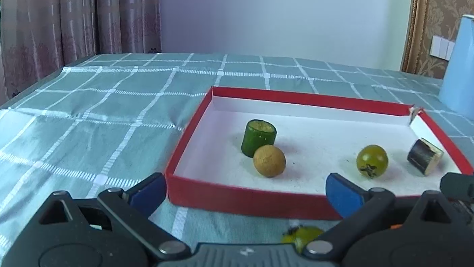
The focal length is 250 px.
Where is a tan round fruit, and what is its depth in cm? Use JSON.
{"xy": [269, 161], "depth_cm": 21.8}
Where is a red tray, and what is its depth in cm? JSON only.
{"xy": [249, 198], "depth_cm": 17.5}
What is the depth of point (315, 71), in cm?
55.7
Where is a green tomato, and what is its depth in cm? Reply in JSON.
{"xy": [371, 161], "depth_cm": 22.0}
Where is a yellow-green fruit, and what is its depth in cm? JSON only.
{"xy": [304, 235], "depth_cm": 14.1}
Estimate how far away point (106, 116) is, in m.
0.306
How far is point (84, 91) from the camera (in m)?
0.374
